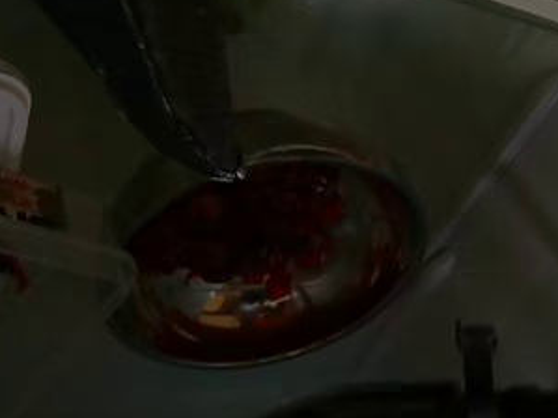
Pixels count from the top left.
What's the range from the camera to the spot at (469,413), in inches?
Roughly 8.7 inches from the viewpoint.
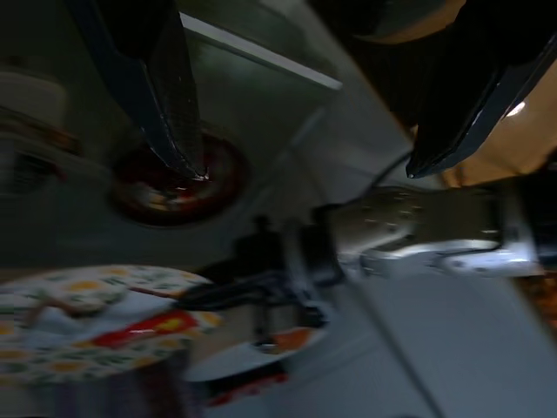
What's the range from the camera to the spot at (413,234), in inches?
Roughly 8.7 inches from the viewpoint.
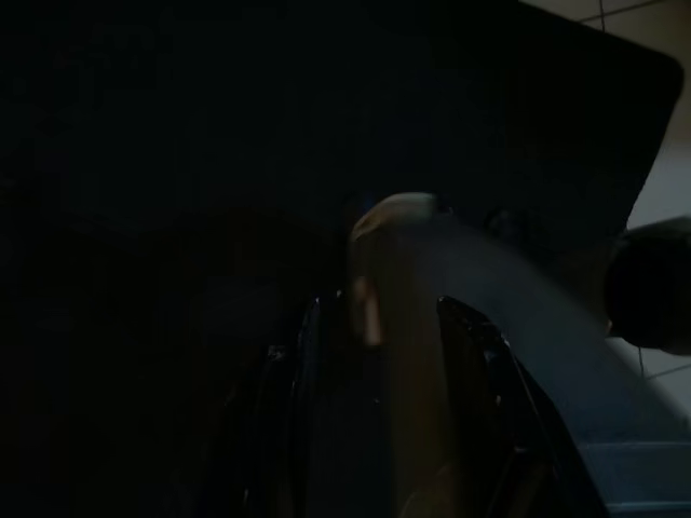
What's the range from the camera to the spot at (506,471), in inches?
Roughly 2.7 inches from the viewpoint.
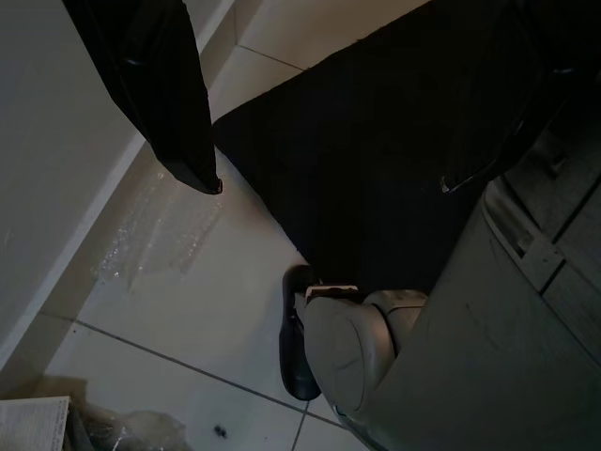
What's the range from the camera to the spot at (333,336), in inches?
Roughly 11.3 inches from the viewpoint.
